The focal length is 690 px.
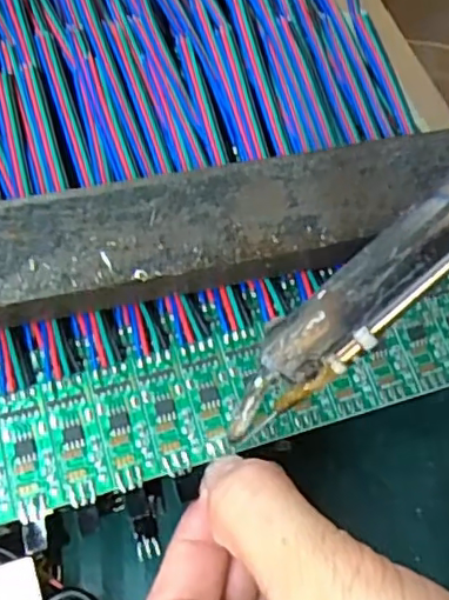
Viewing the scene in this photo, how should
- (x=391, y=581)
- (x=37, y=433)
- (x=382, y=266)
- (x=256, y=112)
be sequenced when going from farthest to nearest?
(x=256, y=112) > (x=37, y=433) > (x=382, y=266) > (x=391, y=581)

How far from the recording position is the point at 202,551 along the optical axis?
164 mm

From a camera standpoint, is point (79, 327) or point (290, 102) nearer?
point (79, 327)

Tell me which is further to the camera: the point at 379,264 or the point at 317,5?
the point at 317,5

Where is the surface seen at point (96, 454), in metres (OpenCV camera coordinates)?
(-0.033, 0.040, 0.179)

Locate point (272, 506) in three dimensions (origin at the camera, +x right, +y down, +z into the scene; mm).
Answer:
(10, 43, 142)

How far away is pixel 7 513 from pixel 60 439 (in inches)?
0.84

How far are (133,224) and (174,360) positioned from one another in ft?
0.127

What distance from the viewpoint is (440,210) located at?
148 millimetres

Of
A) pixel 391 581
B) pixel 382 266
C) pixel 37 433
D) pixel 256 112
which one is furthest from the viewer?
pixel 256 112

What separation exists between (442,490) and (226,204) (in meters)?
0.107

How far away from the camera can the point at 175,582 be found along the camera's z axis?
0.159 meters

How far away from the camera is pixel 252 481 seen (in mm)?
147

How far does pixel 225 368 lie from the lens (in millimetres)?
190

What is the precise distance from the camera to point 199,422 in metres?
0.183

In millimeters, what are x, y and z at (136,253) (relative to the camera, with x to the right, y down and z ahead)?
(-23, -12, 185)

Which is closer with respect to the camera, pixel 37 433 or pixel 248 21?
pixel 37 433

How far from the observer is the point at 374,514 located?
0.202m

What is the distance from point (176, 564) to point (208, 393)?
0.045 metres

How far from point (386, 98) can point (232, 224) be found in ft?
0.278

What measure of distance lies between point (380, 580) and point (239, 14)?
0.184 m

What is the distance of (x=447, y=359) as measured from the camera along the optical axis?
0.191 meters

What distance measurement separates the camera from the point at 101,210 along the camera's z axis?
0.190 m
